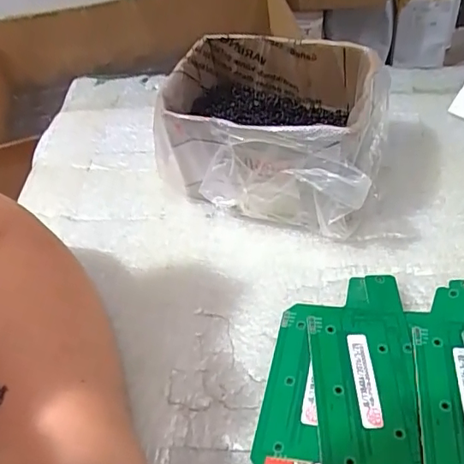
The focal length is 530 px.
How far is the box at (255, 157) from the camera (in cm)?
34.8
